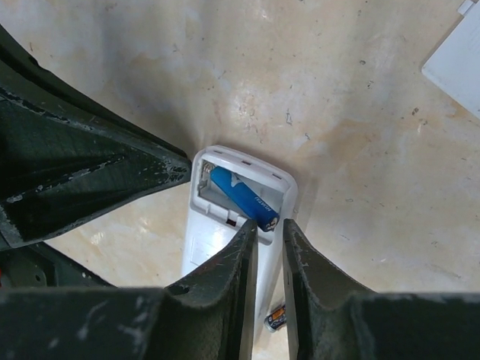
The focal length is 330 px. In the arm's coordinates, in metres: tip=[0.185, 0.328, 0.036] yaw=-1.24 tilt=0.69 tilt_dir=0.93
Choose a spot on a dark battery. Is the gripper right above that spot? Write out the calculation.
Dark battery: at (276, 318)
Spot straight below the gripper: (275, 220)
Error right in the image ≈ -0.005 m
Error up in the image ≈ -0.067 m
Image right, in the arm's axes = (cos(yaw), sin(yaw)) = (cos(-1.24), sin(-1.24)) = (0.325, -0.946)
Image up, in the arm's axes = (-sin(yaw), cos(yaw)) = (0.946, 0.325)
Move = error right · image right + error up · image up = -0.005 · (0.325, -0.946) + (-0.067) · (0.946, 0.325) = (-0.065, -0.017) m
Target = tip + move = (0.185, 0.328) + (-0.065, -0.017) = (0.120, 0.311) m
Length of the move = √((-0.065)² + (-0.017)²) = 0.067 m
Lined up (within 0.02 m)? 0.067 ≥ 0.02, so no
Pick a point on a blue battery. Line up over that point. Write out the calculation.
Blue battery: at (235, 189)
Spot straight below the gripper: (275, 220)
Error right in the image ≈ -0.021 m
Error up in the image ≈ 0.013 m
Image right, in the arm's axes = (cos(yaw), sin(yaw)) = (cos(-1.24), sin(-1.24)) = (0.325, -0.946)
Image up, in the arm's axes = (-sin(yaw), cos(yaw)) = (0.946, 0.325)
Move = error right · image right + error up · image up = -0.021 · (0.325, -0.946) + 0.013 · (0.946, 0.325) = (0.005, 0.024) m
Target = tip + move = (0.185, 0.328) + (0.005, 0.024) = (0.190, 0.352) m
Length of the move = √(0.005² + 0.024²) = 0.025 m
Lined up to begin with (within 0.02 m)? 0.025 ≥ 0.02, so no
